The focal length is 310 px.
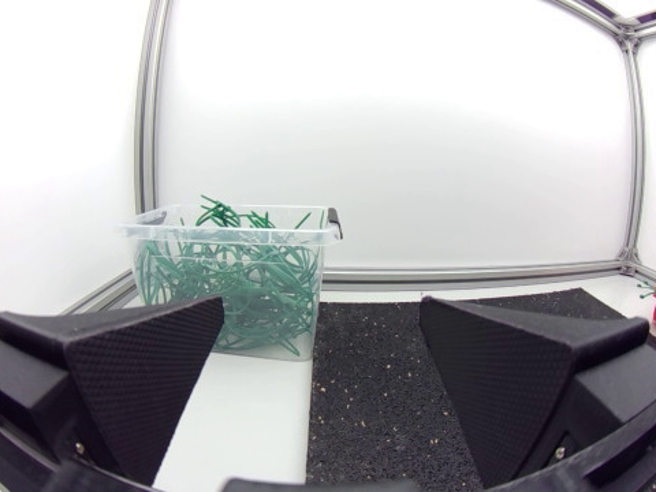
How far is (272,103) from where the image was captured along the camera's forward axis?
0.566 m

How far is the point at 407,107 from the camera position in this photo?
571 millimetres

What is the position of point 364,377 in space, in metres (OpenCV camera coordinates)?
(0.042, 0.152, 0.333)

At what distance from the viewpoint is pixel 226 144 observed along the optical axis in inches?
23.06

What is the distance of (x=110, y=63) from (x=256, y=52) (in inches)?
11.85

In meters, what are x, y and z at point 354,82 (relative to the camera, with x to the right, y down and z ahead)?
(0.055, -0.325, 0.557)

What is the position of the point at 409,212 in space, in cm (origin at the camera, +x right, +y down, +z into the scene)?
(16.9, -6.8, 62.7)

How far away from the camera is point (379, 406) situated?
28.5cm

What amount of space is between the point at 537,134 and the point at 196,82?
0.790 meters

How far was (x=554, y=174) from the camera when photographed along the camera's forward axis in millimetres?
606

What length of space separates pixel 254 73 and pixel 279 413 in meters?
0.595

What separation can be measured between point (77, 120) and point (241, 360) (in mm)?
448

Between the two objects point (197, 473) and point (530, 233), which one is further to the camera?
point (530, 233)

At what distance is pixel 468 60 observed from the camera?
0.541m

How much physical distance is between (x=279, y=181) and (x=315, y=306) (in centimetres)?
33.1

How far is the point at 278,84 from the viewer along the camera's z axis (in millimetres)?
556

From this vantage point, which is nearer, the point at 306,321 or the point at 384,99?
the point at 306,321

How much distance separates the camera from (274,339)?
0.369 meters

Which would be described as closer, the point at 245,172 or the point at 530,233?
the point at 245,172

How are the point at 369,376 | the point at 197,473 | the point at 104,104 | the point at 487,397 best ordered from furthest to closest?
the point at 104,104 > the point at 369,376 > the point at 197,473 > the point at 487,397

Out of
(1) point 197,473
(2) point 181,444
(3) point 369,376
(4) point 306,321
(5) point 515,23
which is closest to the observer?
(1) point 197,473

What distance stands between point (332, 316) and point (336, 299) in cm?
8.8

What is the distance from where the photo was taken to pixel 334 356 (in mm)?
376
